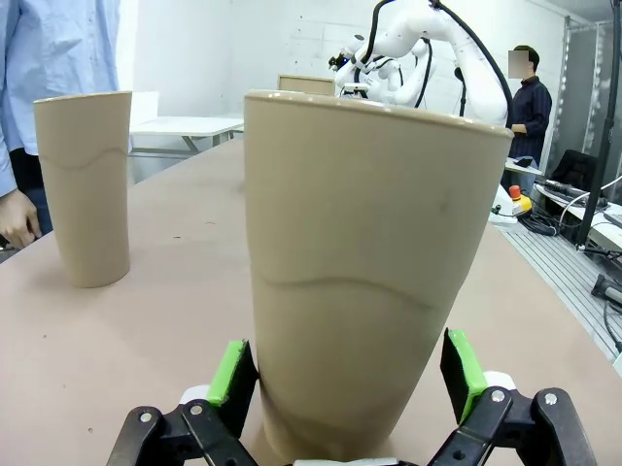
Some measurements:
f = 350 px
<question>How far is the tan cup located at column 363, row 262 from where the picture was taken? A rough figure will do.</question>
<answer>91 mm</answer>
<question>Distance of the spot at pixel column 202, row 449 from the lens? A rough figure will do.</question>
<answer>73 mm</answer>
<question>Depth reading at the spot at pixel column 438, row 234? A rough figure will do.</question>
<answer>88 mm</answer>
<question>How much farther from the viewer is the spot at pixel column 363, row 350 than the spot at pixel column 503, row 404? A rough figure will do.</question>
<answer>26 mm</answer>
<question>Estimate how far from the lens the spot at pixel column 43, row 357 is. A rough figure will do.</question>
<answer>179 mm</answer>
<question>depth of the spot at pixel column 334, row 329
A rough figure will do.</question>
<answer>102 mm</answer>
